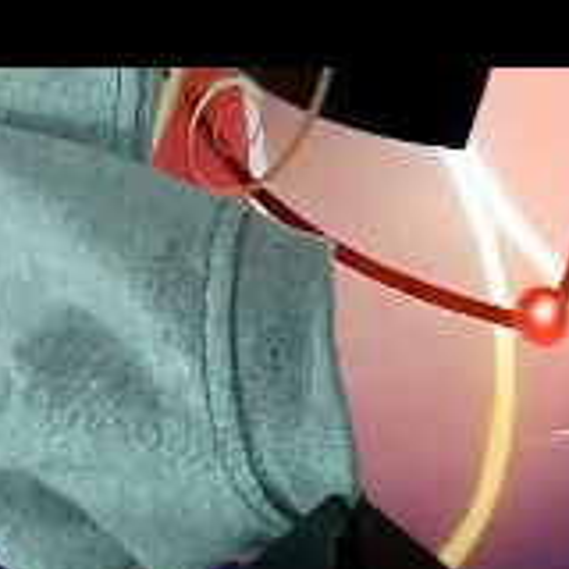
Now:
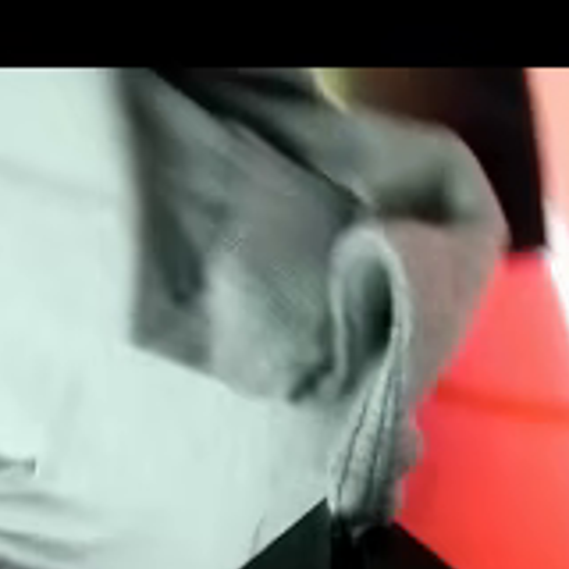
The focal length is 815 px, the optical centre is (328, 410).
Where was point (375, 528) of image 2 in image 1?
on the gripper
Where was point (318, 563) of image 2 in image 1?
on the gripper
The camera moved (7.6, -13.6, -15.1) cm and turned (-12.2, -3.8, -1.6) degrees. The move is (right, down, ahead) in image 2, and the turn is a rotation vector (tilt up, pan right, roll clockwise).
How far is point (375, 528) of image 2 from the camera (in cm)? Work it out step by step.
Same point in image 1: it moves with the camera, so can't triangulate
Depth by eye: about 14.3 cm
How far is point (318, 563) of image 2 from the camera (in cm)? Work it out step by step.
Same point in image 1: it moves with the camera, so can't triangulate
Depth by eye: about 12.9 cm
